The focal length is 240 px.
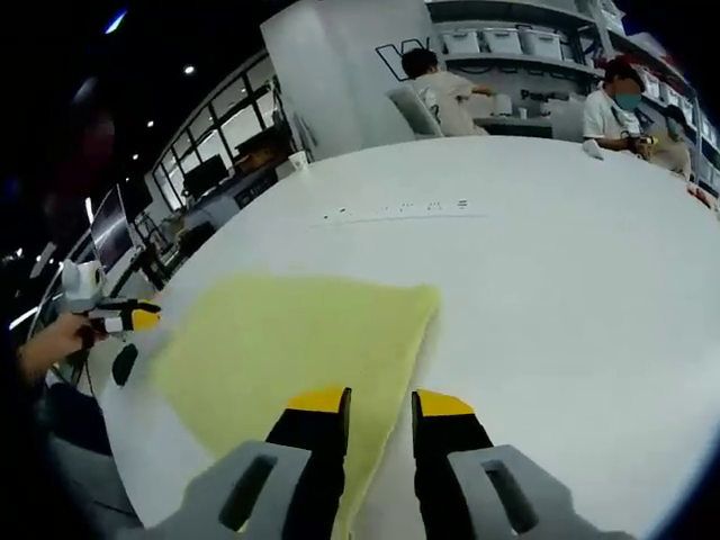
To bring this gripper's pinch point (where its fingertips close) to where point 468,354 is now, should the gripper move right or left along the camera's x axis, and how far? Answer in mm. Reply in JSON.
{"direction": "right", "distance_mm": 59}

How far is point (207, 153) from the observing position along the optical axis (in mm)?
3289

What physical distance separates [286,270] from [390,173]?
346 millimetres

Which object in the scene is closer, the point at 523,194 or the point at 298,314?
the point at 298,314

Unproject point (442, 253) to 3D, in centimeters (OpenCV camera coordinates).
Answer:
(7.6, -3.2, 25.0)

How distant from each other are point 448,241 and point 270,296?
0.225 meters

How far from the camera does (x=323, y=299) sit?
0.803ft

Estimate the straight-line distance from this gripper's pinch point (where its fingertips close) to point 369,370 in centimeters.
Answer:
4.5

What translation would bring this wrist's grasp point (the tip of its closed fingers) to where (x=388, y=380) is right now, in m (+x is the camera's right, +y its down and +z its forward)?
(0.000, 0.014, 0.030)

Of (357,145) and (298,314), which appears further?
(357,145)

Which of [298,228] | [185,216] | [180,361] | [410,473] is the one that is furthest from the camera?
[185,216]

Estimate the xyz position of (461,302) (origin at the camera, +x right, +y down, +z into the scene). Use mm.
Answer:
(77, 17, 197)

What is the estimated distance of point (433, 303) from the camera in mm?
199

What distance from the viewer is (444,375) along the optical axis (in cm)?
15.4

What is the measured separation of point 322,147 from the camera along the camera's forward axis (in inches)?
87.90

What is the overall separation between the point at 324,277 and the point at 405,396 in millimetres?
169

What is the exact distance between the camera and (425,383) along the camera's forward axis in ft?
0.505

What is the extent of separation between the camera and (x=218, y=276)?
382 millimetres

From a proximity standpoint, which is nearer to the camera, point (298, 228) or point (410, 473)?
point (410, 473)

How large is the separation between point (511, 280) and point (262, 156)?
2550 mm

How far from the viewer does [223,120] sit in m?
2.788

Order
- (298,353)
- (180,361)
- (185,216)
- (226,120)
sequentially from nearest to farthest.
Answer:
(298,353) → (180,361) → (185,216) → (226,120)

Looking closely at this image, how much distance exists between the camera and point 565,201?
26.3 cm

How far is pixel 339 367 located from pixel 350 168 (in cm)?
63.8

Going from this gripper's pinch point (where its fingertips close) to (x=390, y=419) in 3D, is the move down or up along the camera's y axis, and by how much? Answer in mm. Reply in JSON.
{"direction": "down", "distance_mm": 34}

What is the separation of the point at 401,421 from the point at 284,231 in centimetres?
39.7

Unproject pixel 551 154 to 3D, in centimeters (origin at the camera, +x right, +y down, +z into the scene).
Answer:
(47.2, -33.9, 42.7)
